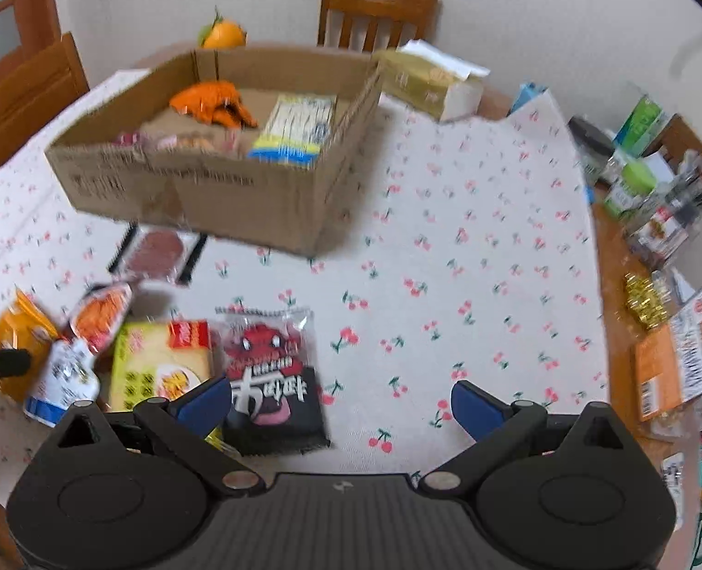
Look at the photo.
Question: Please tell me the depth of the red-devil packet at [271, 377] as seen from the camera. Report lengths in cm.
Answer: 17.6 cm

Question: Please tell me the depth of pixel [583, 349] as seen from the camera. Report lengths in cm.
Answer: 22.9 cm

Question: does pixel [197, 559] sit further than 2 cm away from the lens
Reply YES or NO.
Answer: YES

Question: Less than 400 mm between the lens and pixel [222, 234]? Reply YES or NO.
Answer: YES

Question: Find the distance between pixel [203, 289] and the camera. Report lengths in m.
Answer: 0.221 m

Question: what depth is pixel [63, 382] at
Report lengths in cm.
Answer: 14.3 cm

